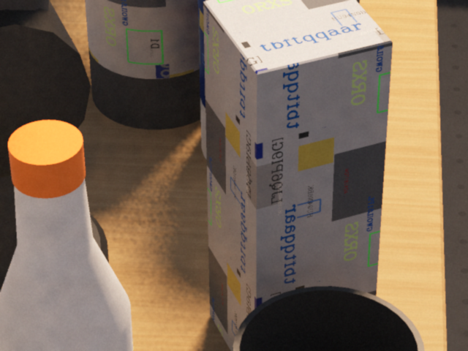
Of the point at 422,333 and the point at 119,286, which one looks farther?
the point at 422,333

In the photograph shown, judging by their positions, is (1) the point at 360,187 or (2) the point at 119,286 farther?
(1) the point at 360,187

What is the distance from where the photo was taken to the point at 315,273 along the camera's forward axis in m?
0.816

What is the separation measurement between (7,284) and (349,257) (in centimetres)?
20.6

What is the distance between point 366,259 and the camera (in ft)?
2.708

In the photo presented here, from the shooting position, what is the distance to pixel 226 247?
0.839m

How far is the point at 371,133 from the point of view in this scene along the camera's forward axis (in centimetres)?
77.5

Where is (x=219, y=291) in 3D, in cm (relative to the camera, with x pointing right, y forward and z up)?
(-0.8, 87.2, -6.3)

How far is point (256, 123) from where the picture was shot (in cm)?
74.4

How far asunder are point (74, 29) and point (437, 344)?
15.34 inches

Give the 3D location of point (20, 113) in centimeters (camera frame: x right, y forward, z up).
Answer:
(-10.4, 78.5, 3.0)

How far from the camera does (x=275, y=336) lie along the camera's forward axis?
77.9cm

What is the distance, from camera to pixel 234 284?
2.761ft

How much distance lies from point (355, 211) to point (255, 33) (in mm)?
110

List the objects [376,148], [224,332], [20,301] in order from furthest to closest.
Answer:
1. [224,332]
2. [376,148]
3. [20,301]

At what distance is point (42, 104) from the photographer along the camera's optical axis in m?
0.787

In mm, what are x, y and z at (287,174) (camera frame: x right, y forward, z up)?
(26, 769, 1)

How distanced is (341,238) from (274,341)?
66 millimetres

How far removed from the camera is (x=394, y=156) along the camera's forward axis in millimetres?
1016

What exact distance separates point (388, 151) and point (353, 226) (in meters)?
0.220

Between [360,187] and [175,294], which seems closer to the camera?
[360,187]

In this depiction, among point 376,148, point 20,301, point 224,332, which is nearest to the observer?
point 20,301

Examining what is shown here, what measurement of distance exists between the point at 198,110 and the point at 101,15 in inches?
3.65
